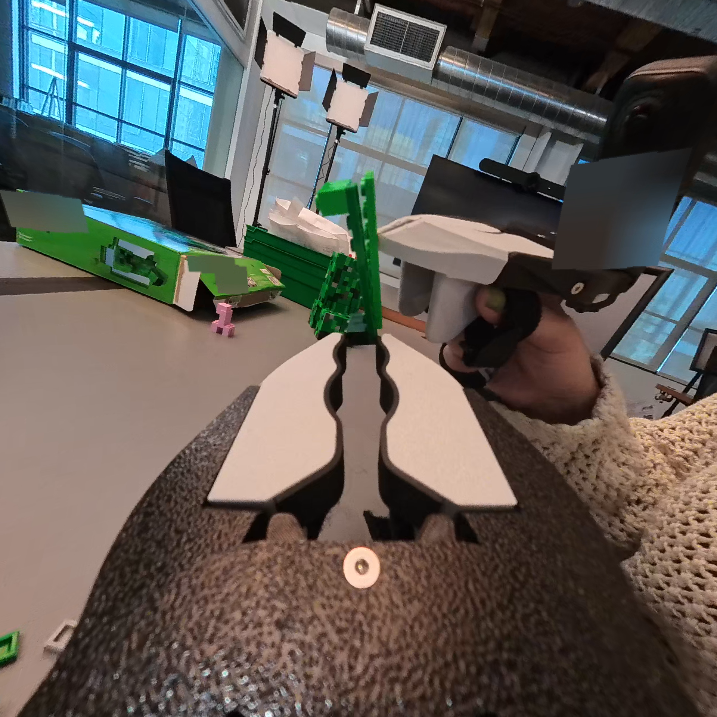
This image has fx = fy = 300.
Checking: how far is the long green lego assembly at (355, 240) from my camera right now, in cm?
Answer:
Somewhere near 10.9 centimetres.
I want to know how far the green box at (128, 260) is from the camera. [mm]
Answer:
The green box at (128, 260) sits about 414 millimetres away.
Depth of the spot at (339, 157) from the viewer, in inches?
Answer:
Its depth is about 155.6 inches.
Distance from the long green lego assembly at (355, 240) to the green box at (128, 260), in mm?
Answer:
Just about 448 millimetres.
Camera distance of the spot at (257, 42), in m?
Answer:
1.567 metres, roughly.
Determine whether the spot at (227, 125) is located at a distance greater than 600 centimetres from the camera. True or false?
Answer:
False.
